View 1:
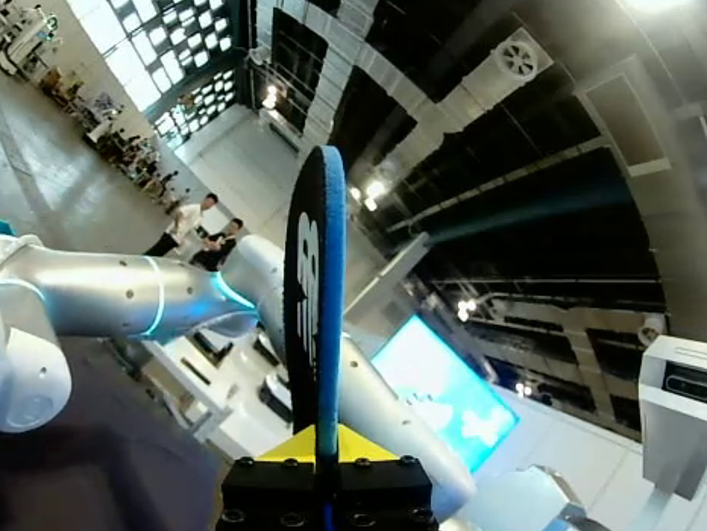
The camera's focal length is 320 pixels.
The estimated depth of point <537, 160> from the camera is 4.40 m.
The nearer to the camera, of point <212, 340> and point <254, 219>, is point <212, 340>.
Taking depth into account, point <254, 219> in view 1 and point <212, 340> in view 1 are 5.34 m apart.
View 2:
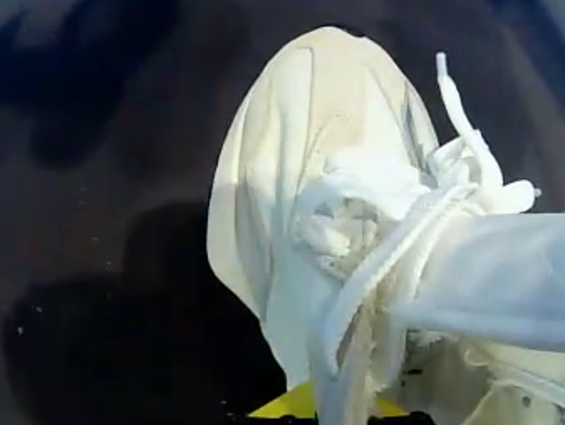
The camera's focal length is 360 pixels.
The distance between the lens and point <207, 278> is 0.19 m.
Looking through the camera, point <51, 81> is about 0.20 m away.
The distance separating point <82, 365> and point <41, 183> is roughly 0.11 m.
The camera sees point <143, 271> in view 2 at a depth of 0.19 m.
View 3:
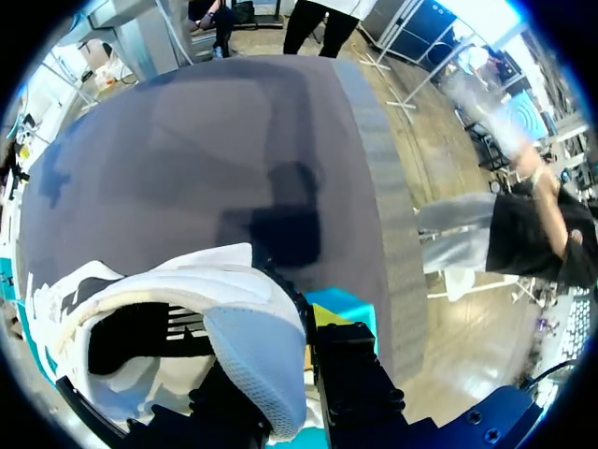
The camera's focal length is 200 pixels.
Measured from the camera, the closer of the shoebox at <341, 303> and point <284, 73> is the shoebox at <341, 303>.
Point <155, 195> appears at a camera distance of 0.32 m.
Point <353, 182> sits 0.39 m from the camera.
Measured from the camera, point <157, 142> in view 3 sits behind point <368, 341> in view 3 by 0.25 m.
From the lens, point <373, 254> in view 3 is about 0.38 m away.
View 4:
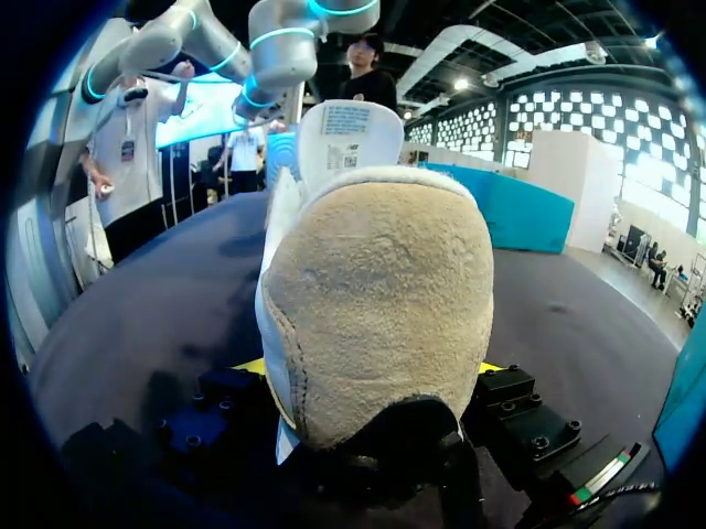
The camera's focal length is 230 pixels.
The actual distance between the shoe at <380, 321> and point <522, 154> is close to 6.99 m.
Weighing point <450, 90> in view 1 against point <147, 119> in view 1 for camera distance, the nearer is point <450, 90> in view 1.
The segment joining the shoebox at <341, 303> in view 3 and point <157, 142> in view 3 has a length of 0.48 m.
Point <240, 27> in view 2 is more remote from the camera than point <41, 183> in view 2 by 0.03 m.
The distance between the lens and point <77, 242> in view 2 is 0.18 m.
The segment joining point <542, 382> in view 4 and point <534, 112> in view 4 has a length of 7.14 m.
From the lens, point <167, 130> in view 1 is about 7.51 m away.
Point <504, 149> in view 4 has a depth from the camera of 5.25 m.
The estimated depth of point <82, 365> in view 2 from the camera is 0.17 m.
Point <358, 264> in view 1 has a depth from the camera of 8.44 m.
